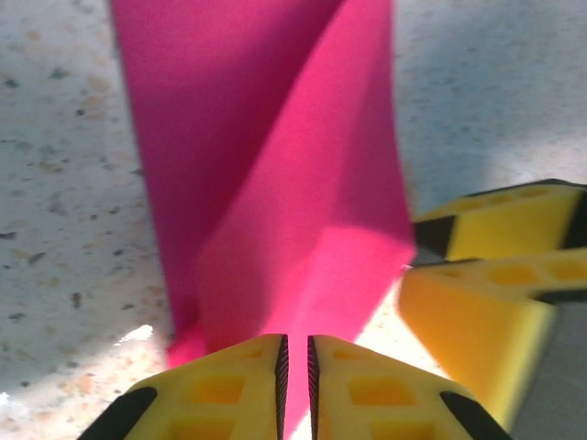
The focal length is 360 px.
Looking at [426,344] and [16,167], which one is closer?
[16,167]

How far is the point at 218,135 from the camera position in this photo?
101mm

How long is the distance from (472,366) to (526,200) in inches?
2.88

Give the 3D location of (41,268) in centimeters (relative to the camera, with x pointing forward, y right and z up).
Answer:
(8.4, -6.0, -1.2)

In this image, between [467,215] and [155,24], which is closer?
[155,24]

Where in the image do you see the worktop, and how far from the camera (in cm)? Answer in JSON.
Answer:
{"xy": [64, 182], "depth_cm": 8.3}

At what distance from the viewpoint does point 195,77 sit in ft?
0.31

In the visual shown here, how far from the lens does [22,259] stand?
0.267ft

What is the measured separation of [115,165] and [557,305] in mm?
104

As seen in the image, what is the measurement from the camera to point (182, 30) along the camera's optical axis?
3.52 inches

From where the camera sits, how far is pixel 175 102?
9.3cm

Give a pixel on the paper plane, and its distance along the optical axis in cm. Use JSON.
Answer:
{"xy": [274, 182], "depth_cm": 11.4}

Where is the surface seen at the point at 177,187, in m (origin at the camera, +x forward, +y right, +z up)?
(0.098, -0.032, 0.009)

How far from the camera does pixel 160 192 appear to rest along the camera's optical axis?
9.5 centimetres

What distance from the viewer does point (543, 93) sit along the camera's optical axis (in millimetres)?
202

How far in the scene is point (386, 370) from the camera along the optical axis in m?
0.07

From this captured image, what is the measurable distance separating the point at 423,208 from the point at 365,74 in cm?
6.8

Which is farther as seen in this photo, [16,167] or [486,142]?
[486,142]

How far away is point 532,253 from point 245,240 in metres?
0.11
